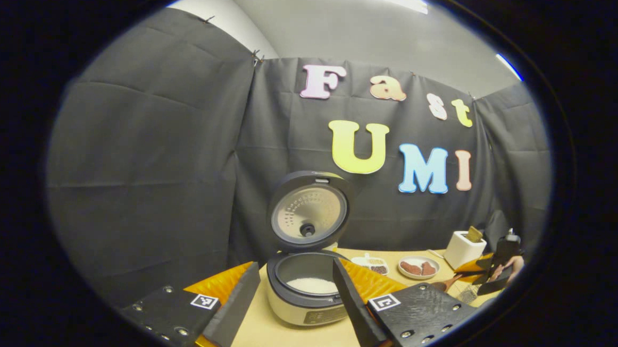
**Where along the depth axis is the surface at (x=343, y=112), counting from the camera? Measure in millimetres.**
~944 millimetres

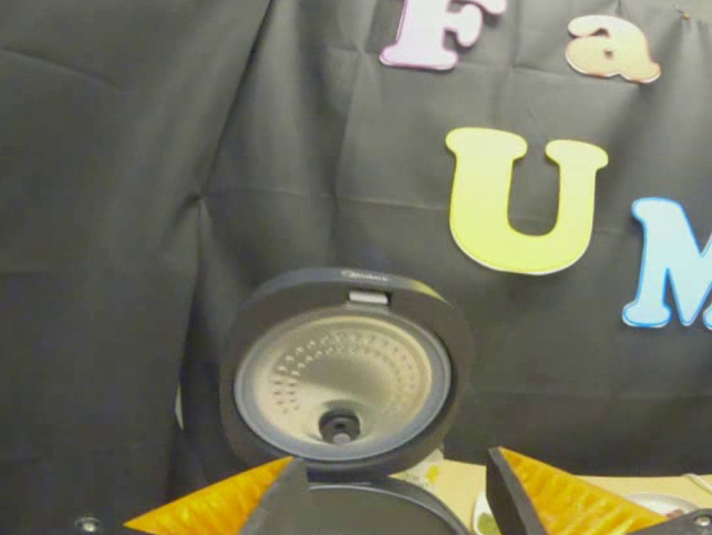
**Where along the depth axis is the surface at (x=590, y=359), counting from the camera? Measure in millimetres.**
~743 millimetres

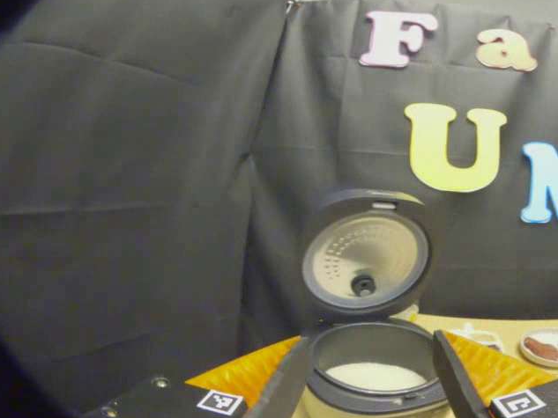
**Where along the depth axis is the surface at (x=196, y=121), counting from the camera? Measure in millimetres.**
~823 millimetres

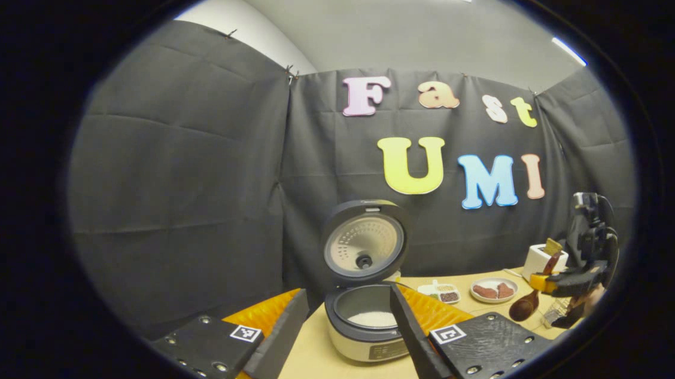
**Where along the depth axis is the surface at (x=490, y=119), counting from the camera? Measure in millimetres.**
~815 millimetres

